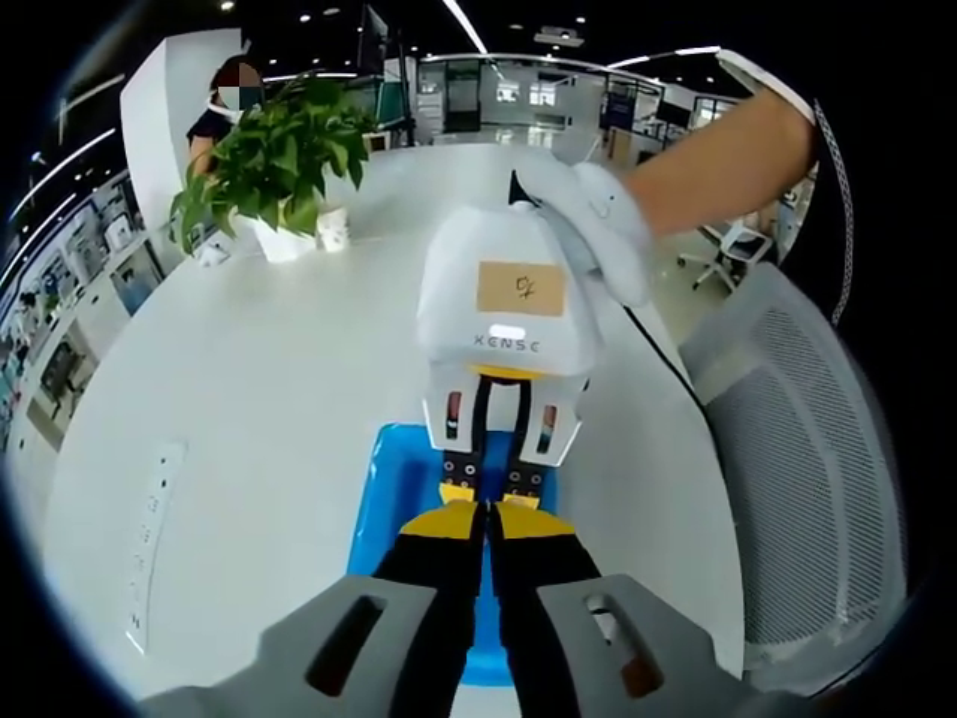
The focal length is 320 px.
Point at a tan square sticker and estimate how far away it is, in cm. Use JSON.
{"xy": [516, 287], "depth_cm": 8.9}
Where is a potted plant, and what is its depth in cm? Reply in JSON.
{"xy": [263, 186], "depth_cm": 33.3}
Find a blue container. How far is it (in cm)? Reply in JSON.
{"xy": [404, 477], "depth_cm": 23.1}
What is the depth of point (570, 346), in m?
0.090
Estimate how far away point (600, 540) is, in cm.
20.2
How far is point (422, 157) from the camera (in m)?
1.089
